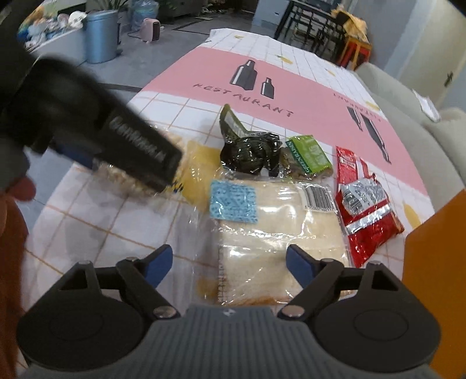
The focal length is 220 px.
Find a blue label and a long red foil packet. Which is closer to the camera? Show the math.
Blue label: at (234, 201), depth ≈ 16.6 cm
Long red foil packet: at (362, 203), depth ≈ 19.7 cm
Comparison: 16.6 < 19.7
Answer: blue label
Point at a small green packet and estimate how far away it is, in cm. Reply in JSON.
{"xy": [308, 154], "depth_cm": 23.2}
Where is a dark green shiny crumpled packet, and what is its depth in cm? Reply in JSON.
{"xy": [249, 153], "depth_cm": 20.7}
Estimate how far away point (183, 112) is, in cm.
26.1
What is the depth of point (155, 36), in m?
1.44
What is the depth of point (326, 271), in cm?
8.0
